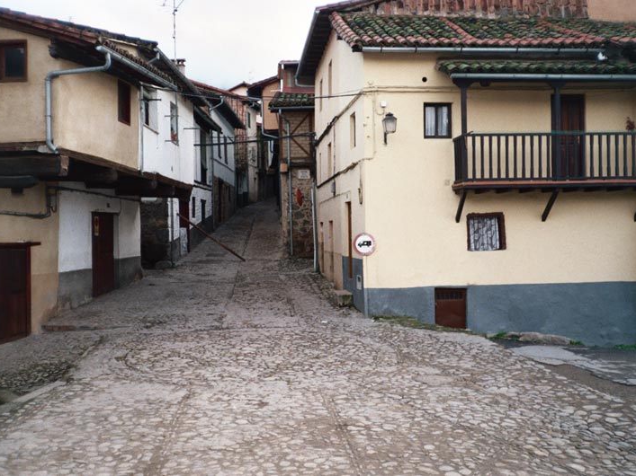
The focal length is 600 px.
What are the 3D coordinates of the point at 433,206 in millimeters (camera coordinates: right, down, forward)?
(2414, -670, 12495)

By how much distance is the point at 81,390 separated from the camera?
7598mm

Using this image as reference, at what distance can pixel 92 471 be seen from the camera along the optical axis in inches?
201

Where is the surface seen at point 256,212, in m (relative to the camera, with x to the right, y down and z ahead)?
(-3.66, -1.54, 35.74)

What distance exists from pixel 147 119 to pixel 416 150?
6.70 metres

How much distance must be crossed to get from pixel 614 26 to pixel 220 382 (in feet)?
43.0

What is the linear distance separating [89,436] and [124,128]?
27.5 ft

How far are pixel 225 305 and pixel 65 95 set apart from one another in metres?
5.80

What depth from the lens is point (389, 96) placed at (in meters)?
12.4

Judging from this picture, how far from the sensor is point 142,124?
13.9 m

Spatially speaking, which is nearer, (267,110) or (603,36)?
(603,36)

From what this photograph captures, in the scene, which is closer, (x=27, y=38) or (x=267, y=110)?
(x=27, y=38)

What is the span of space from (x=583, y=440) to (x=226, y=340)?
618 cm

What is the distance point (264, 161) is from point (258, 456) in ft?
140

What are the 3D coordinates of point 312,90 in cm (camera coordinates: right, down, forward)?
(-24, -660, 2663)

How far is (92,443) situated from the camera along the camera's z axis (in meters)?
5.73

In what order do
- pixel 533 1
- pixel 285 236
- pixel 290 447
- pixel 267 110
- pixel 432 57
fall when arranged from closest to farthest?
1. pixel 290 447
2. pixel 432 57
3. pixel 533 1
4. pixel 285 236
5. pixel 267 110

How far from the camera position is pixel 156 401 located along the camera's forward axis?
7.11 meters

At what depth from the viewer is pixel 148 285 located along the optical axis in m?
16.8

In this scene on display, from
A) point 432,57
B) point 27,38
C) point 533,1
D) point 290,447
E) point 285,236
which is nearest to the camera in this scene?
point 290,447

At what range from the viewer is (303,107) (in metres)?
22.9

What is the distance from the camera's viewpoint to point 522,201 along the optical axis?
12719mm
